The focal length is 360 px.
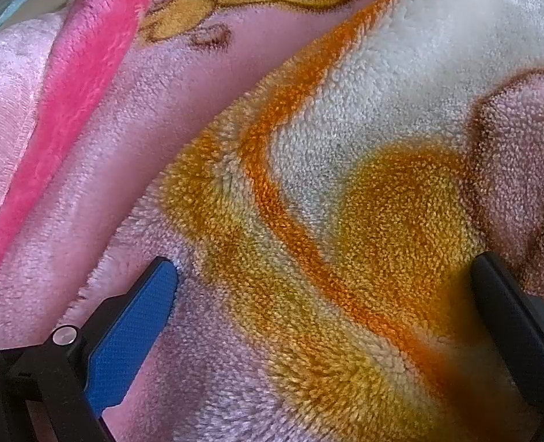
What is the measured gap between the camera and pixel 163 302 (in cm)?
10.2

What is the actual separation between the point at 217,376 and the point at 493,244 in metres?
0.093

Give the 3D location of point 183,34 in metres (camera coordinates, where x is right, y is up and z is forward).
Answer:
(-0.052, 0.099, 0.172)

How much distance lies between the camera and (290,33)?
0.153m

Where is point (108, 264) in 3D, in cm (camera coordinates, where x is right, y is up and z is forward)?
(-5.4, -1.6, 10.7)

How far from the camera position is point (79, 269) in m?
0.112

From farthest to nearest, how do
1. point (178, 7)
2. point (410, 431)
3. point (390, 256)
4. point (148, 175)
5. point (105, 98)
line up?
point (178, 7)
point (105, 98)
point (148, 175)
point (390, 256)
point (410, 431)

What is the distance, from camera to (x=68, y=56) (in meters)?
0.133

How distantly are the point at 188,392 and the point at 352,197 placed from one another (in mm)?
79

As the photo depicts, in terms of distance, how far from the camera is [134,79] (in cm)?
15.5

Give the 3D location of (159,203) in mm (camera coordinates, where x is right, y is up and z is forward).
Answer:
(-38, 5, 114)

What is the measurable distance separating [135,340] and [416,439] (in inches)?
3.18

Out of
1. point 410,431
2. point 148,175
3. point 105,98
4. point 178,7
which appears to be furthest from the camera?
point 178,7

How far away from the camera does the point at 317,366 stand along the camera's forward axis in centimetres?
9.4

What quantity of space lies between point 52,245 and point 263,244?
0.081 metres

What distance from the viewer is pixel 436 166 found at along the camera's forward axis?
10.7cm

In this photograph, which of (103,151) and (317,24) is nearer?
(103,151)

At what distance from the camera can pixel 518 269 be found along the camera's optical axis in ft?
0.304

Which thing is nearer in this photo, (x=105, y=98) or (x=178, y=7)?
(x=105, y=98)

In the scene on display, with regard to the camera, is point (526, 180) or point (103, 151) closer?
point (526, 180)

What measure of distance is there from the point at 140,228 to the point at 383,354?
8.4 centimetres

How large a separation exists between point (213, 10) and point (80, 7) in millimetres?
84

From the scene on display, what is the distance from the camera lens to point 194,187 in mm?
113
